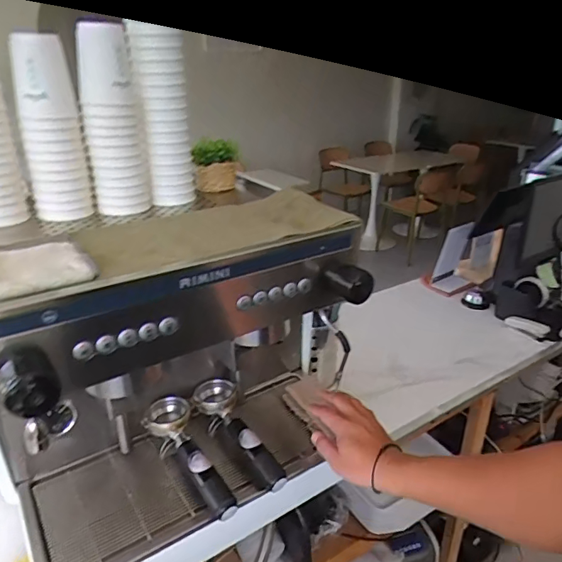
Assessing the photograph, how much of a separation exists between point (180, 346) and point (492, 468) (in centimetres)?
49.8

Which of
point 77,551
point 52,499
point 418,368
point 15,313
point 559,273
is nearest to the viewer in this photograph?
point 15,313

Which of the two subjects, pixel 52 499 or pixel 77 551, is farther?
pixel 52 499

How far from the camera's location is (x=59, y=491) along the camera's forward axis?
66.3cm

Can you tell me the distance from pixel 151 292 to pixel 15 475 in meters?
0.39

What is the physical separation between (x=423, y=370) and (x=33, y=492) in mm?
802

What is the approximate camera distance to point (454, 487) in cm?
52.6

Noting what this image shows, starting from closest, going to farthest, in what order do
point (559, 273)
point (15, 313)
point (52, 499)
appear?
point (15, 313) → point (52, 499) → point (559, 273)

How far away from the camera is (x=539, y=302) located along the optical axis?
48.37 inches

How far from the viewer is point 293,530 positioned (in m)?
0.95

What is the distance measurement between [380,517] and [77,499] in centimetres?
74.2

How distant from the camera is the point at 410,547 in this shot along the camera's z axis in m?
1.26

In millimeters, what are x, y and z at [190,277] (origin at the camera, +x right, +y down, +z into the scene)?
(-105, -4, 547)

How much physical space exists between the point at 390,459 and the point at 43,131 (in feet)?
2.15

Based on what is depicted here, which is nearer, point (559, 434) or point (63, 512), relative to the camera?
point (63, 512)

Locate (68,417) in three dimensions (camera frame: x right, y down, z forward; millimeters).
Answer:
(-304, 195, 675)

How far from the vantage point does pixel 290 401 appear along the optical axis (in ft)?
2.73

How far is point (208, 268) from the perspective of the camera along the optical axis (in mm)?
555

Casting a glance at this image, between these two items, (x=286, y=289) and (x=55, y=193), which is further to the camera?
(x=55, y=193)

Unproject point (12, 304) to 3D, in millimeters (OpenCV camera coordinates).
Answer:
(-260, 23, 457)

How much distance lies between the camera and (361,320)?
107.3cm

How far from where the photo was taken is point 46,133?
67.1 centimetres

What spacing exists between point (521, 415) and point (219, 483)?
3.658 feet
